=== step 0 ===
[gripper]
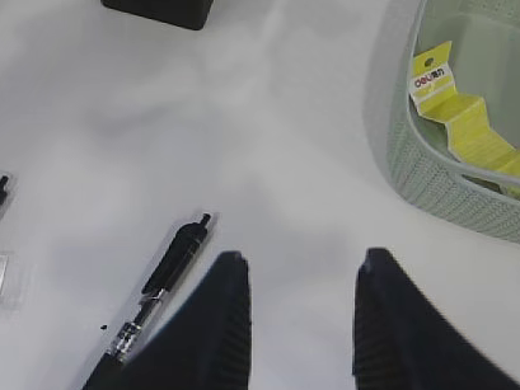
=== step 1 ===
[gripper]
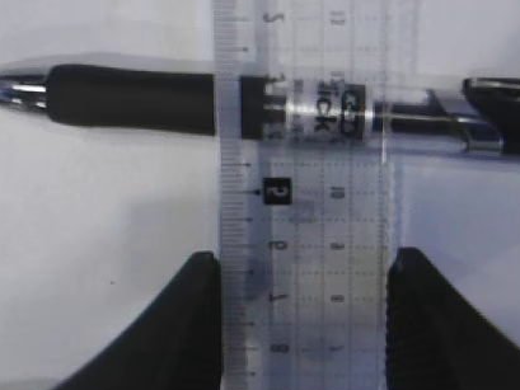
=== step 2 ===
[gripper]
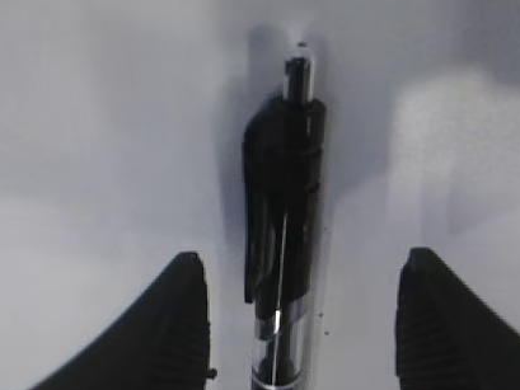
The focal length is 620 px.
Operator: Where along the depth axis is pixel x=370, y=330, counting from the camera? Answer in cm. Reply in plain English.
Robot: It's about 15.0 cm away.
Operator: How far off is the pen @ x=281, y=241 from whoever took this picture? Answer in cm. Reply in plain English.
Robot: Roughly 12.8 cm from the viewpoint.
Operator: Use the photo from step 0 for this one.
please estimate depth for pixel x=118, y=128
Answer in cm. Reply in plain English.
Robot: The camera is 41.0 cm from pixel x=118, y=128.
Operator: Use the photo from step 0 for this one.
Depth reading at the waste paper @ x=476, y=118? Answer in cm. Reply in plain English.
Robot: Maybe 41.4 cm.
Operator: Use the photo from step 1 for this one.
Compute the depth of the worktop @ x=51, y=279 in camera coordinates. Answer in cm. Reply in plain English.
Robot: It's roughly 13.3 cm from the lens.
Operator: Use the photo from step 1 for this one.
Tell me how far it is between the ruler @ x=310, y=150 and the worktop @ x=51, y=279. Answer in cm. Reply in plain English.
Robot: Roughly 6.2 cm in a straight line.
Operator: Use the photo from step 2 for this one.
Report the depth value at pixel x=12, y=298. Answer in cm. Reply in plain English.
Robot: About 14.9 cm from the camera.
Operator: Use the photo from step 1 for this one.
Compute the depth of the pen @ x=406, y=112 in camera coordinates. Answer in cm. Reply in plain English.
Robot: Estimated at 10.8 cm.
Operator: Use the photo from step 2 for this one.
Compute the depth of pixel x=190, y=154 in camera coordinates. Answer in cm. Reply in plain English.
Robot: Approximately 12.9 cm.
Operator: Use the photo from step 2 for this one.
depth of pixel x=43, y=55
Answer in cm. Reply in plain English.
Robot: I'd estimate 12.0 cm.
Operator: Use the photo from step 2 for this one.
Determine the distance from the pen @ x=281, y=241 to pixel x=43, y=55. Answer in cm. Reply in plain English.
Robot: I'd say 5.8 cm.
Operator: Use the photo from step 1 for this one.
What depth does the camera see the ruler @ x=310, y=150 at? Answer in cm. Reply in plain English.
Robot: It's roughly 10.9 cm from the lens.
